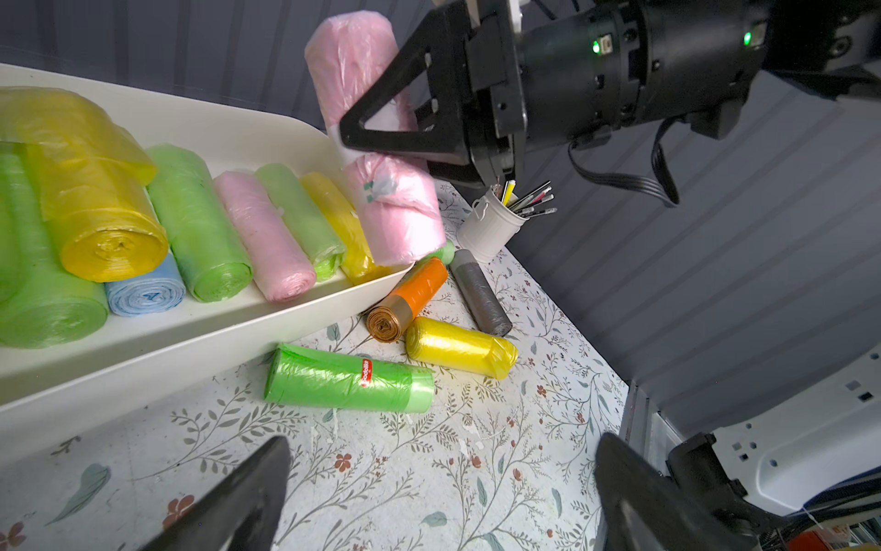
Operator: Along the line the hand is pointing, how far ahead of the fingertips does the green roll at pixel 212,259 lie (cm)? Format: JSON
Robot: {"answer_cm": 16.7}
Operator: How far should the hand move laterally to line up with the yellow roll at pixel 445,345 (cm)? Format: JSON Positive means left.
Robot: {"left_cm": -0.6}
Operator: In which direction and by how much should the end effector translate sideways to align with the green roll at pixel 212,259 (cm)? Format: JSON Count left as positive.
Robot: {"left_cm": 18.5}
Operator: how far do the fingers have to go forward to get to the yellow roll at pixel 445,345
(Unit: cm) Format: JSON
Robot: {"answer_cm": 22.1}
